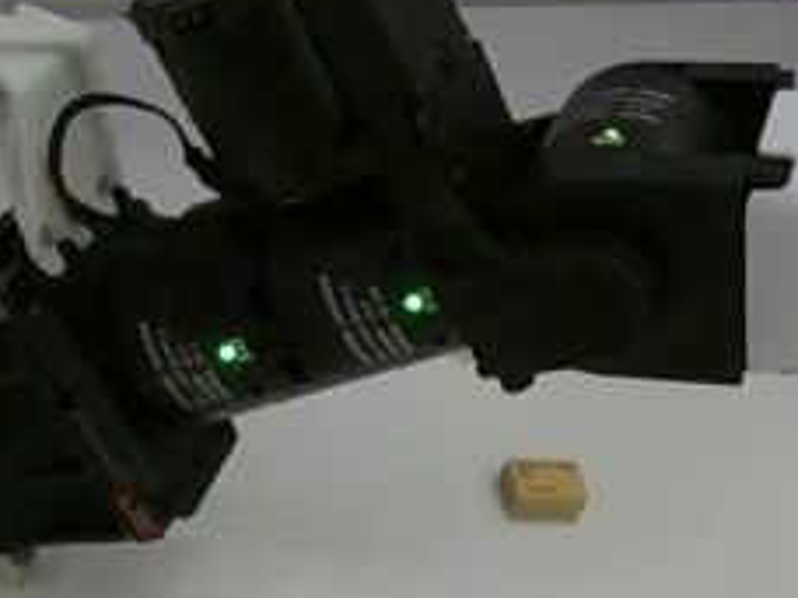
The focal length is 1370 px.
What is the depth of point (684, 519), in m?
0.597
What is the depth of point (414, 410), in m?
0.583
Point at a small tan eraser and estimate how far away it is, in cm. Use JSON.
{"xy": [544, 491], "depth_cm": 56.4}
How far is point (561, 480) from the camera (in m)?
0.571
